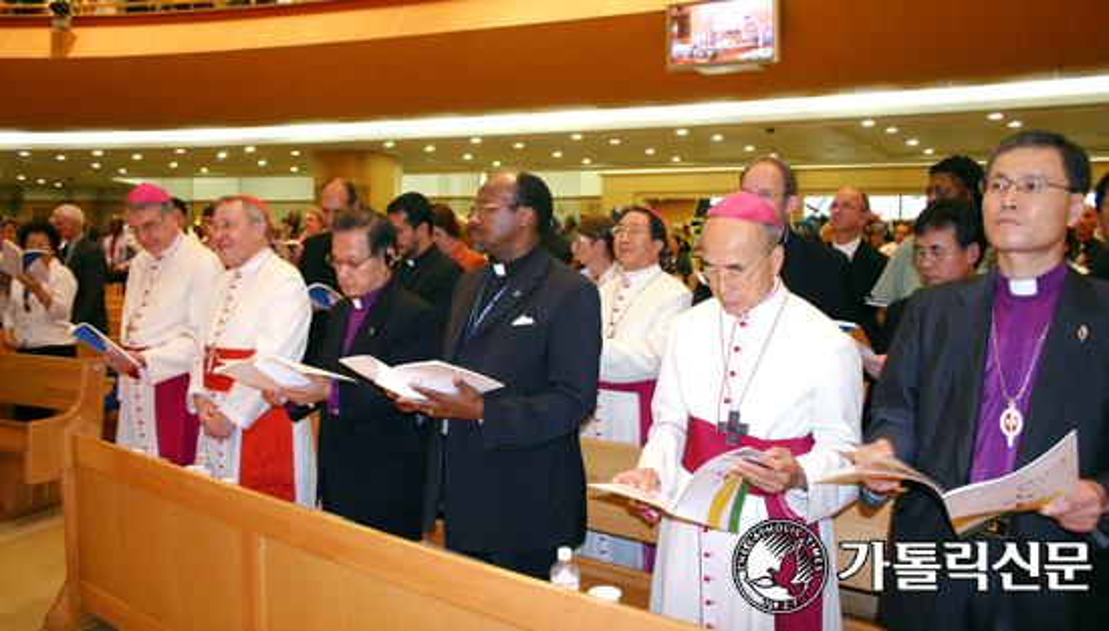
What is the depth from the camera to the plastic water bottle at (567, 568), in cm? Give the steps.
Edges: (565, 546), (565, 587)
Actual size across the line of sight ≈ 9.8 cm
Apparent size = 587 - 546 = 41 px
Focal length ≈ 760 px
Depth = focal length · actual size / apparent size = 760 · 9.8 / 41 = 181.7 cm
